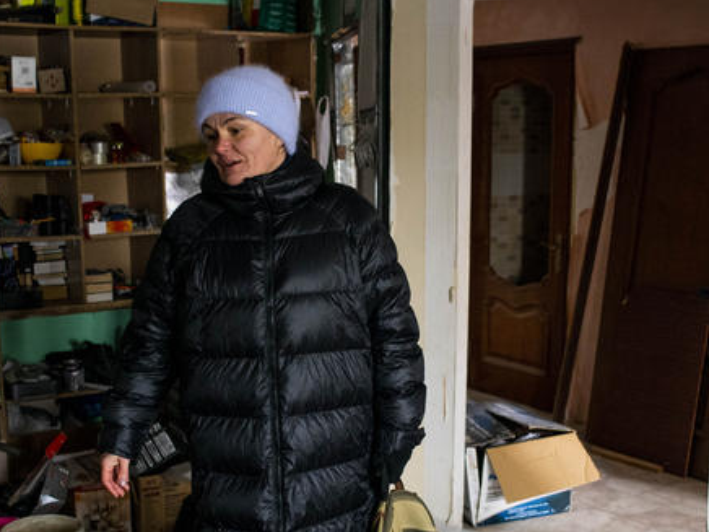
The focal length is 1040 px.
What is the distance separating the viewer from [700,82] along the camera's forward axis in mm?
4853

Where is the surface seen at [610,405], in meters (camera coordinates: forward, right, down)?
(5.15, 1.27, 0.70)

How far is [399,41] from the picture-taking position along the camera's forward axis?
3949 mm

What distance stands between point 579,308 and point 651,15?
4.81ft

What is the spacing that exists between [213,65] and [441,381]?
2338 millimetres

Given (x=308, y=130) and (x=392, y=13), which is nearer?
(x=392, y=13)

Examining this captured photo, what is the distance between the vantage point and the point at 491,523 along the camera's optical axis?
4144 mm

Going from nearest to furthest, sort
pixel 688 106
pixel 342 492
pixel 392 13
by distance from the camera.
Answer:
1. pixel 342 492
2. pixel 392 13
3. pixel 688 106

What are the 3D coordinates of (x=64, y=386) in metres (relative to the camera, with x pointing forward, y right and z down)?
(4.86, -1.37, 0.57)

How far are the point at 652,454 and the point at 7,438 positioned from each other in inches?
118

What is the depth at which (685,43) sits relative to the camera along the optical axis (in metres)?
4.98

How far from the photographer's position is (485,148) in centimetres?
609

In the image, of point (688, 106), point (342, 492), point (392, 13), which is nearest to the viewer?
point (342, 492)

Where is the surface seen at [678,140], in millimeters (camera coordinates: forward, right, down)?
(4965, 1506, -572)

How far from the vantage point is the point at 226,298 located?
216 cm

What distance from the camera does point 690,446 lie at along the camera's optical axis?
4.77m

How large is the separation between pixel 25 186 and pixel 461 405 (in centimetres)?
250

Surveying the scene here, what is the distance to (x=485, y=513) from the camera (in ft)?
13.4

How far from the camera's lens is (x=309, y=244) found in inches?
86.5

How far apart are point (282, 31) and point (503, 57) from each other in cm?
132

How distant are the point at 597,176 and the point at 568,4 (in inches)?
35.2

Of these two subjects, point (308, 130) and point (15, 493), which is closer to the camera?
point (15, 493)

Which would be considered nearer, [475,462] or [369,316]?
[369,316]
